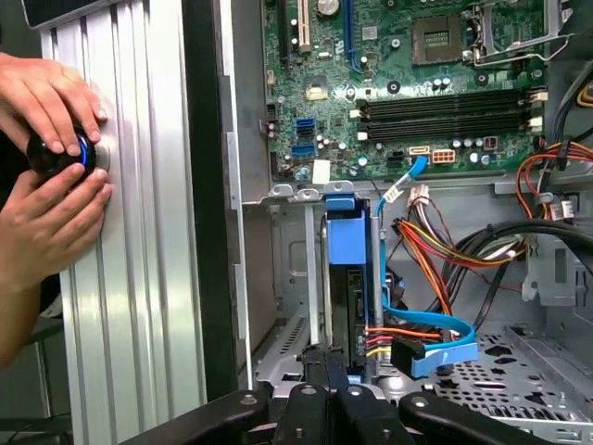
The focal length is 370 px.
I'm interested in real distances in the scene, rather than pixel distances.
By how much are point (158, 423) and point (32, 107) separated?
1.231ft

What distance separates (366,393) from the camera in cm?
11.5

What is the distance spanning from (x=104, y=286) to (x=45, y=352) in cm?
131.7

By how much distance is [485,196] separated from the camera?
33.9 centimetres

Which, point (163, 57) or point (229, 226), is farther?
point (163, 57)

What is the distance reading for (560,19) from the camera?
288 mm

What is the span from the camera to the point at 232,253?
21.6cm

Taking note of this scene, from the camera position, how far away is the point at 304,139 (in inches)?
14.09

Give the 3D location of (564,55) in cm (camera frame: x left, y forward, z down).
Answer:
(-22.8, 30.8, -14.6)

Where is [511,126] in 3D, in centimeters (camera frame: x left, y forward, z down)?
(-18.9, 31.8, -8.8)

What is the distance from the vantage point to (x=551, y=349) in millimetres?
306

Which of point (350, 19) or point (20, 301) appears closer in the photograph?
point (350, 19)

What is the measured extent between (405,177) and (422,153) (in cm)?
5.4

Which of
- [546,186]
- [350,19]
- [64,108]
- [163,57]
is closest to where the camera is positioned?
[546,186]

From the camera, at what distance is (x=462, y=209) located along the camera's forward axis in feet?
1.129

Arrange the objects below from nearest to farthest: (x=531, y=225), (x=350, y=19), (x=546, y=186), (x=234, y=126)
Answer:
(x=234, y=126)
(x=531, y=225)
(x=546, y=186)
(x=350, y=19)

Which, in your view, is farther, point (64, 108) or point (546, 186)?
point (64, 108)

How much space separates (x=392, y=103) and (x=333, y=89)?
0.190 ft

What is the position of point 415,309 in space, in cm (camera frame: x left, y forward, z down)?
(-11.9, 36.4, 8.2)

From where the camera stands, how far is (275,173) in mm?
365

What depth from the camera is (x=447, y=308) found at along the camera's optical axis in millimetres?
289

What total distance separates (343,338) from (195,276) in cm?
23.6

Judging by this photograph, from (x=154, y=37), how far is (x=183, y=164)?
0.473ft
